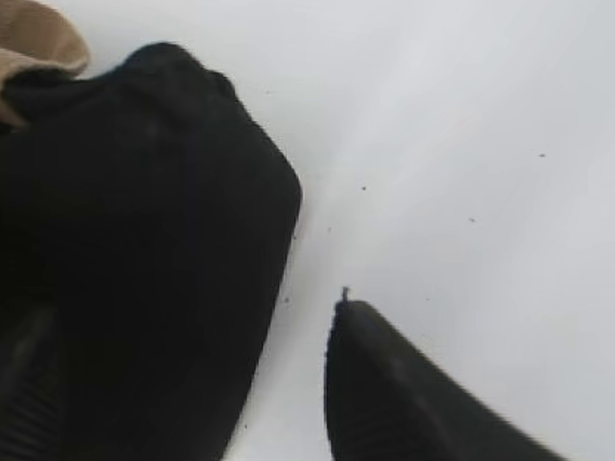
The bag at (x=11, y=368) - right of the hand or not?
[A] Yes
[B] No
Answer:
B
